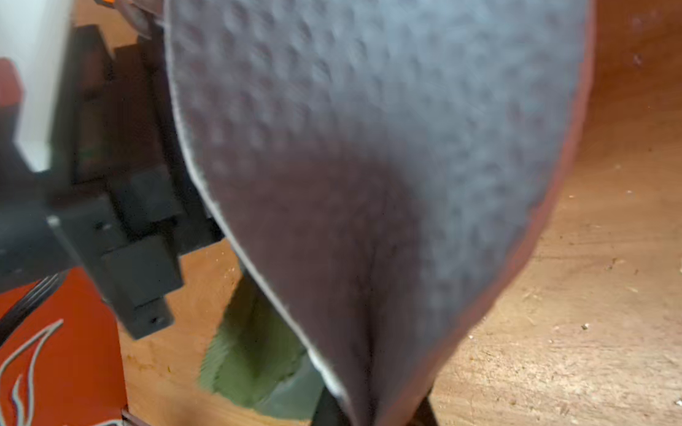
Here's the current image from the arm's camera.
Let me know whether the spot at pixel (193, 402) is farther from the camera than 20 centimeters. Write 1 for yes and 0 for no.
1

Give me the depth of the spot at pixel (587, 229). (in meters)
Approximately 0.181 meters.

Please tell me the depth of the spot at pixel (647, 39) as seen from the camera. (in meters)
0.149 meters or so.

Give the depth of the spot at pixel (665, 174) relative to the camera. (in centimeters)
Roughly 15.5 centimeters.

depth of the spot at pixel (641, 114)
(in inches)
I'd estimate 6.1 inches.

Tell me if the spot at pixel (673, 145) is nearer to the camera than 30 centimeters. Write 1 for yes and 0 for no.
1

